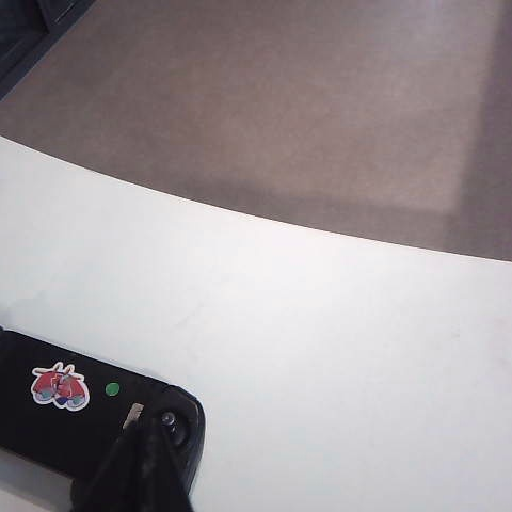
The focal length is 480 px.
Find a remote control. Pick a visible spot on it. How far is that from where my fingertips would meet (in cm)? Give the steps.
Where the fingertips would meet: pixel (147, 443), depth: about 9.6 cm
Remote control: pixel (5, 401), depth: about 34.8 cm
Ahead = object depth - fingertip depth = 34.8 - 9.6 = 25.2 cm
Right of the fingertips: about -12.5 cm
Down from the fingertips: about 6.8 cm
Straight-line distance = sqrt(ahead^2 + right^2 + down^2) = sqrt(25.2^2 + (-12.5)^2 + 6.8^2) = 28.9 cm
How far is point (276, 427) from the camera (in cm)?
35.2
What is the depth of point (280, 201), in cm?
140.2
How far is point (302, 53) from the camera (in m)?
1.745
